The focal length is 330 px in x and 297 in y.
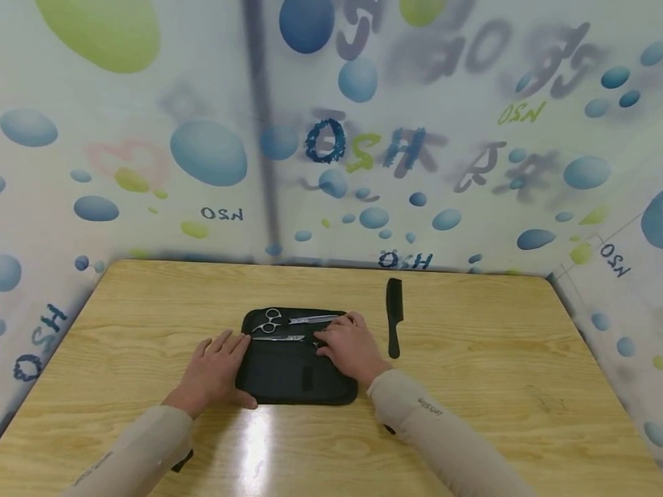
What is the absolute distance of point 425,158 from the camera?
1.803 ft

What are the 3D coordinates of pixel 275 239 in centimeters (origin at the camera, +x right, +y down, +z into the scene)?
(-11.7, -2.2, 68.4)

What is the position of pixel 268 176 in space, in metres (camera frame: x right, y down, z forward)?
(-0.107, -0.136, 0.555)

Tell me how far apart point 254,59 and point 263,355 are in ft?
1.64

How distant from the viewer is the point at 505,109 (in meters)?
0.48

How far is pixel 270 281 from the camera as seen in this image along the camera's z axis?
70.7 cm

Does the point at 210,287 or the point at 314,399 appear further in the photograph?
the point at 210,287

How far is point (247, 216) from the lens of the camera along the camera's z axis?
633 mm

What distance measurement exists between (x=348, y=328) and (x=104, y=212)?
0.49 m

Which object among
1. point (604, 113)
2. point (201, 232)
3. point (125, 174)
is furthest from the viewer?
point (201, 232)

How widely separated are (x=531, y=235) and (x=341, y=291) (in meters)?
0.40

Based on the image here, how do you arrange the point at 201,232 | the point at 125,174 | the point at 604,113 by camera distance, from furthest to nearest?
the point at 201,232, the point at 125,174, the point at 604,113

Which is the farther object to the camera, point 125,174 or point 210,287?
point 210,287

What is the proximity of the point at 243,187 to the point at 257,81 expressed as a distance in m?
0.20

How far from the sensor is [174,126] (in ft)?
1.59

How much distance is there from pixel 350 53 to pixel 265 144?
182mm

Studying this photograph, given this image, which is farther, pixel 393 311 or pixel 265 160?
pixel 393 311

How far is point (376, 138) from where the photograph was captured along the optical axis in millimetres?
513

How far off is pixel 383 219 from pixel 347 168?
165 millimetres

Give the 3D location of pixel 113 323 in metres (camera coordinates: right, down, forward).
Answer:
(-0.403, 0.153, 0.612)

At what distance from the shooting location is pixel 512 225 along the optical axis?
2.190 ft

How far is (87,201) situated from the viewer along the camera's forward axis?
573 millimetres

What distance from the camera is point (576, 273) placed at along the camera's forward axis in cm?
71.0
